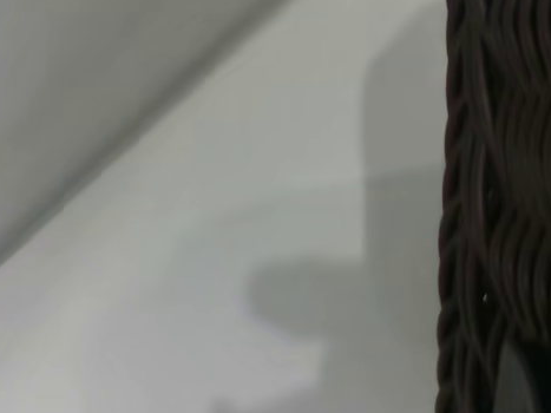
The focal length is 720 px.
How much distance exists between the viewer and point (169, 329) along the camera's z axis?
1.161 feet

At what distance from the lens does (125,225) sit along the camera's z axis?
1.216 ft

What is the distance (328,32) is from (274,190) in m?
0.086

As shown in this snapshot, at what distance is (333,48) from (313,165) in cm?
6.2

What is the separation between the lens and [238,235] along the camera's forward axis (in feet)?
1.171

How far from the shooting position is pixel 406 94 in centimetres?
35.6

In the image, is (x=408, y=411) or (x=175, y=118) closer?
(x=408, y=411)

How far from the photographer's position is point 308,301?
344 millimetres

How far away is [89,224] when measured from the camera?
0.375 meters

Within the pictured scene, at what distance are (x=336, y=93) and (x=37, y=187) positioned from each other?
165 millimetres

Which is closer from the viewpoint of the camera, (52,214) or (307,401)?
(307,401)

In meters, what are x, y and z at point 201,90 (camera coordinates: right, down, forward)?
(-0.039, -0.060, 0.380)

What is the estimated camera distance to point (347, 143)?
0.356 meters

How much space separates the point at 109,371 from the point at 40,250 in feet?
0.242

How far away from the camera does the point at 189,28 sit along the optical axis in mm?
379

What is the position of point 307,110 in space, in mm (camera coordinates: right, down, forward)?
(16, -48, 364)

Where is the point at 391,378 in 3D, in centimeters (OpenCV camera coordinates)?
(5.3, 7.9, 32.9)

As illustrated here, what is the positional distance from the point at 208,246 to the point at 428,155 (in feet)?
0.383

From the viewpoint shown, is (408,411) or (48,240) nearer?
(408,411)

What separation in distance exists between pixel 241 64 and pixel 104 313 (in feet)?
0.474

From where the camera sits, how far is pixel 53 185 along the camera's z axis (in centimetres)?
39.4
